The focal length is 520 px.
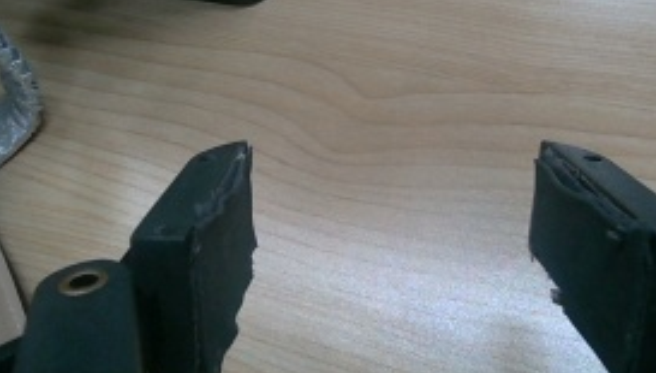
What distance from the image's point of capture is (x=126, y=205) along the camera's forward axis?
195mm

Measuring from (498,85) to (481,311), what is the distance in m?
0.082

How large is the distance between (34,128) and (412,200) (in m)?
0.163

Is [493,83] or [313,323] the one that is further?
[493,83]

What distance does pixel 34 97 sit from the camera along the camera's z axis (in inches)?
8.31

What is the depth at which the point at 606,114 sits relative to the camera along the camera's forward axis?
171 mm

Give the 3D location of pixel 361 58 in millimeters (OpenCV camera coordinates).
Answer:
(14, -51, 204)

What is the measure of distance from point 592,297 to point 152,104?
0.184m

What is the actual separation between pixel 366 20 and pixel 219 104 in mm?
70

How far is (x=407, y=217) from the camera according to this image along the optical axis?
0.170 m

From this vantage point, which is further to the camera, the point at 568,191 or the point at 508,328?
the point at 508,328

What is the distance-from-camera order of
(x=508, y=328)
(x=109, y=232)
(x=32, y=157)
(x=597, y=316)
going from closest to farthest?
(x=597, y=316)
(x=508, y=328)
(x=109, y=232)
(x=32, y=157)

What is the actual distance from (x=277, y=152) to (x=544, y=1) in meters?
0.120

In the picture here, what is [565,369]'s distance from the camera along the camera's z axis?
0.459ft

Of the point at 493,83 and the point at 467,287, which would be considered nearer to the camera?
the point at 467,287

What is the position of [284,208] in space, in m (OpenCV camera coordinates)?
(-0.015, 0.007, 0.181)

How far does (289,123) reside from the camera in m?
0.197

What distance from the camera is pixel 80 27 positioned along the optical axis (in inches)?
9.90

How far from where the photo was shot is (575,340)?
14.2 cm

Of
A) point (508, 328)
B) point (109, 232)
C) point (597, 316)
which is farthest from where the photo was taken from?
point (109, 232)

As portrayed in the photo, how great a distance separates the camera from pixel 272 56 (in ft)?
0.707

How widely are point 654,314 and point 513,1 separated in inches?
6.41

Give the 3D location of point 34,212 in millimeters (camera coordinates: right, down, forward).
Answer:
(-111, 10, 202)
